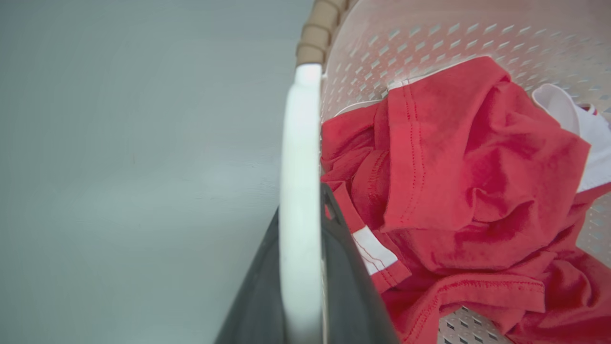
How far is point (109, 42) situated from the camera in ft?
1.149

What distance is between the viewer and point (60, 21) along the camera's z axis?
34.5cm

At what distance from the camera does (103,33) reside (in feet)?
1.151

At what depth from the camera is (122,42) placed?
13.83 inches

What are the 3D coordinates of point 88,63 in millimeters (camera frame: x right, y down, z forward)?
(-346, -189, 346)

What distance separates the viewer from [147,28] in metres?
0.358

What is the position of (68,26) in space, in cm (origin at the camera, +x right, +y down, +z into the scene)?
(-38.8, -25.4, 34.6)

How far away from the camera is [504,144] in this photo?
0.511 feet

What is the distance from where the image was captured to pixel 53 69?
13.40 inches

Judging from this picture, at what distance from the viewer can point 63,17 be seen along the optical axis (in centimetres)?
34.5

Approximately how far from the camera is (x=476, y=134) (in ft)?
0.509
